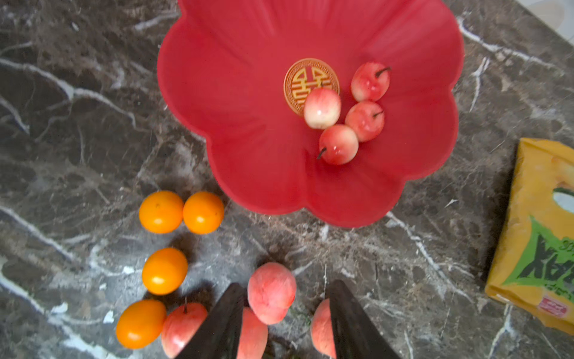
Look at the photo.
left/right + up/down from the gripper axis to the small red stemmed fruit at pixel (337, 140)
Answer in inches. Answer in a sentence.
The sideways and vertical offset from the gripper's axis to the small red stemmed fruit at pixel (337, 140) is 1.8 inches right and 1.4 inches up.
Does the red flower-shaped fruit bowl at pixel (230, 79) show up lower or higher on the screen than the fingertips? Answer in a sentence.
In the shot, the red flower-shaped fruit bowl at pixel (230, 79) appears higher than the fingertips.
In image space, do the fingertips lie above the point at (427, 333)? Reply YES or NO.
YES.
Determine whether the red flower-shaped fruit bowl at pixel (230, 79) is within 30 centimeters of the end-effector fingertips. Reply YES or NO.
YES.
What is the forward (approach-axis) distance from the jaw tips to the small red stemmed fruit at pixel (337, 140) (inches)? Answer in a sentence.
The forward offset of the small red stemmed fruit at pixel (337, 140) from the gripper's fingertips along the gripper's axis is 4.4 inches.
